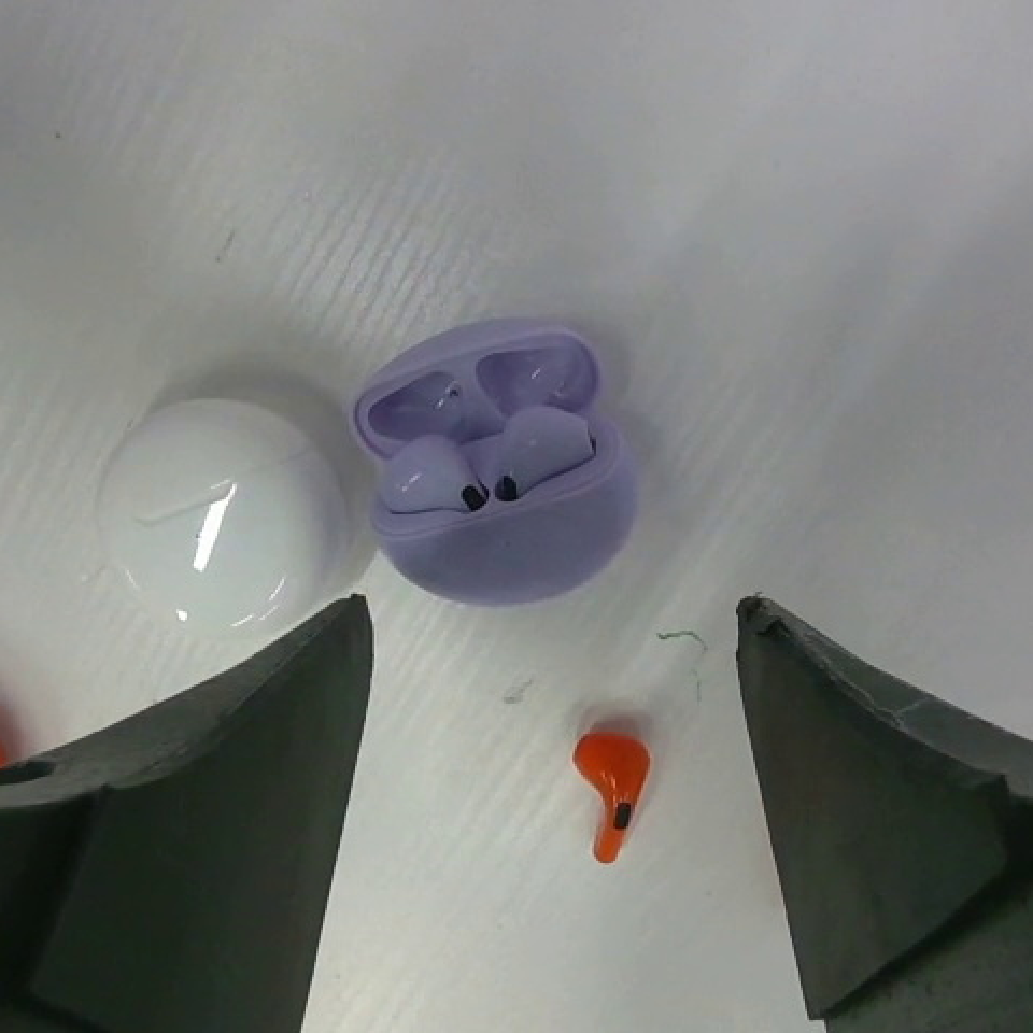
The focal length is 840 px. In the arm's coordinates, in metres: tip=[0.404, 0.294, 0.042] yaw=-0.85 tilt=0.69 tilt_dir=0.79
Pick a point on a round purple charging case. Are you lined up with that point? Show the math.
Round purple charging case: at (524, 549)
Going straight down, the gripper lands at: (554, 608)
Error right in the image ≈ -0.006 m
Error up in the image ≈ 0.011 m
Image right, in the arm's axes = (cos(yaw), sin(yaw)) = (cos(-0.85), sin(-0.85)) = (0.660, -0.751)
Image up, in the arm's axes = (-sin(yaw), cos(yaw)) = (0.751, 0.660)
Move = error right * image right + error up * image up = -0.006 * (0.660, -0.751) + 0.011 * (0.751, 0.660) = (0.004, 0.012) m
New position = tip + move = (0.404, 0.294) + (0.004, 0.012) = (0.408, 0.306) m
Length of the move = sqrt(0.004^2 + 0.012^2) = 0.013 m
Lined up (within 0.02 m)? 0.013 < 0.02, so yes
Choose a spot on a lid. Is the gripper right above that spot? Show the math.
Lid: at (457, 386)
Going straight down, the gripper lands at: (554, 608)
Error right in the image ≈ -0.018 m
Error up in the image ≈ 0.040 m
Image right, in the arm's axes = (cos(yaw), sin(yaw)) = (cos(-0.85), sin(-0.85)) = (0.660, -0.751)
Image up, in the arm's axes = (-sin(yaw), cos(yaw)) = (0.751, 0.660)
Move = error right * image right + error up * image up = -0.018 * (0.660, -0.751) + 0.040 * (0.751, 0.660) = (0.018, 0.040) m
New position = tip + move = (0.404, 0.294) + (0.018, 0.040) = (0.422, 0.334) m
Length of the move = sqrt(0.018^2 + 0.040^2) = 0.044 m
Lined up (within 0.02 m)? 0.044 >= 0.02, so no
